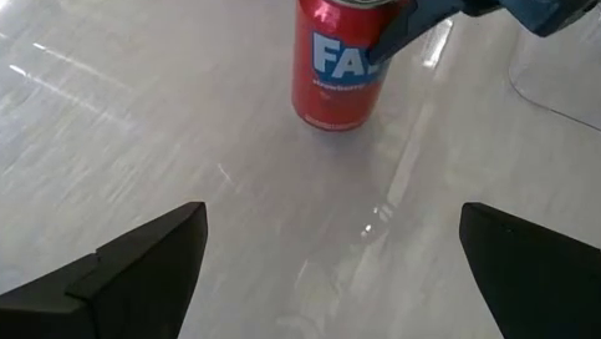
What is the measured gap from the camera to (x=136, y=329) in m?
0.073

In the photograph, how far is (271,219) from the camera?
0.281 meters

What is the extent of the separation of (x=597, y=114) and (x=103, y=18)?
1.410 ft

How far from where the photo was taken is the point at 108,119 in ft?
1.001

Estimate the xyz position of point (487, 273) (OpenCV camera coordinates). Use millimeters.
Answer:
(44, 24, 95)

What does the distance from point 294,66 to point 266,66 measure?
71mm

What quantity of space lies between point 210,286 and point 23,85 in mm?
219

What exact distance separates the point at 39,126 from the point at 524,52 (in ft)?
1.337

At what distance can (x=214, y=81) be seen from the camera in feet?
1.062

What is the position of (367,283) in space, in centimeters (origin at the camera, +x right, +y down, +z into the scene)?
(4.4, 7.4, 26.7)

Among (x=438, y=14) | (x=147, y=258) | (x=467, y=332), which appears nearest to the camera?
(x=147, y=258)

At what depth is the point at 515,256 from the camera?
0.276ft

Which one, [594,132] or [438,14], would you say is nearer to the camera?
[438,14]

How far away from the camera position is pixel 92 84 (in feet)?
1.039

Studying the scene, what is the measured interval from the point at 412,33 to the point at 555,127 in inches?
7.92

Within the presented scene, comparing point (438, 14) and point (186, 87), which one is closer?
point (438, 14)

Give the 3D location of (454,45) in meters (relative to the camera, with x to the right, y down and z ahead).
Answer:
(0.138, -0.111, 0.353)

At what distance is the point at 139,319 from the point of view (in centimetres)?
7.4

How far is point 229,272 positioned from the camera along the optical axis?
26.5 cm

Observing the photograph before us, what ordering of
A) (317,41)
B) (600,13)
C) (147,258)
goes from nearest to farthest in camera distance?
1. (147,258)
2. (317,41)
3. (600,13)

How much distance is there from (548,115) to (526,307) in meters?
0.303

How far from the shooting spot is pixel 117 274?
67mm
